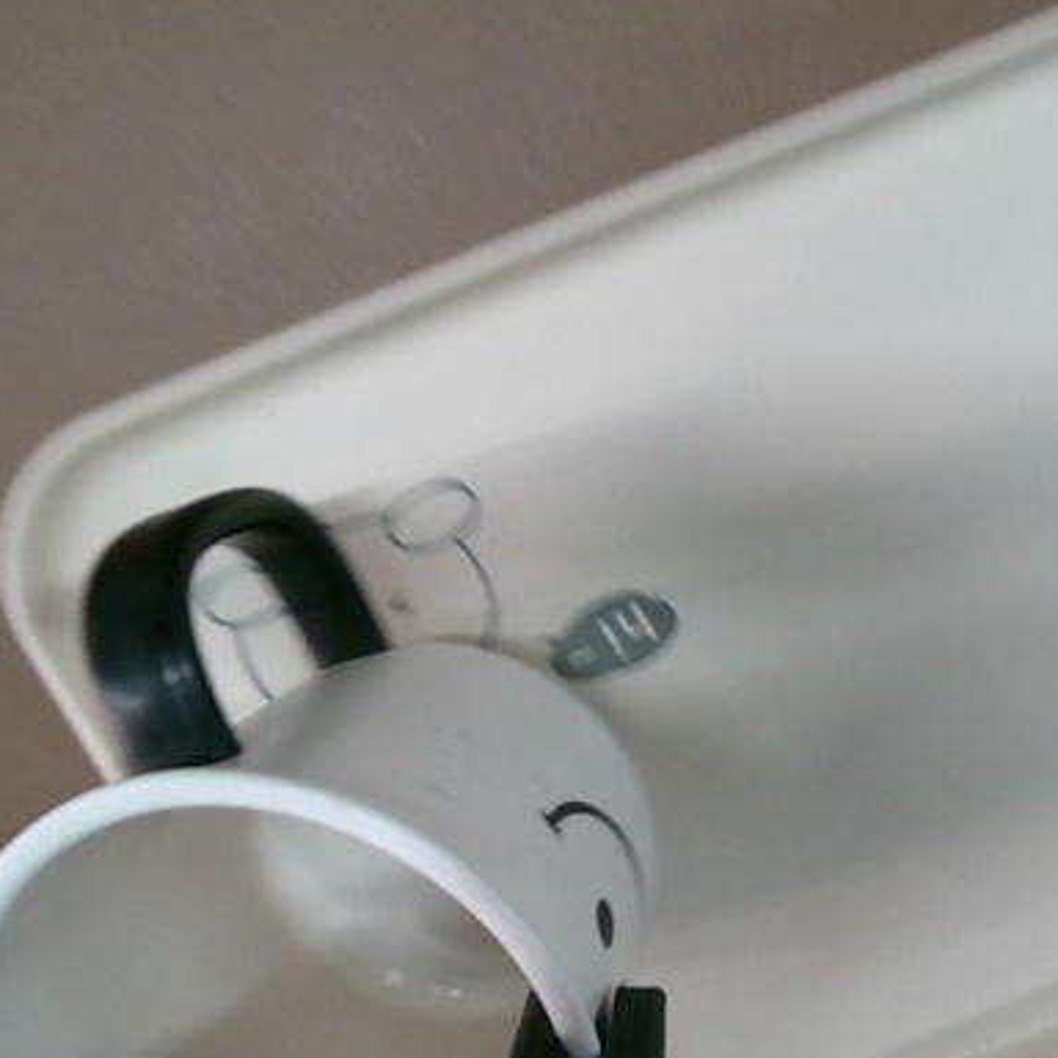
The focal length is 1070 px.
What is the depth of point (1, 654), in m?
0.215
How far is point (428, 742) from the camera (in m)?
0.151
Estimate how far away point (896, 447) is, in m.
0.223
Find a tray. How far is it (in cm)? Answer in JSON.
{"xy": [1001, 464], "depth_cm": 22.7}
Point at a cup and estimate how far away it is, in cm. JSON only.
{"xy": [290, 927], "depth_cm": 21.3}
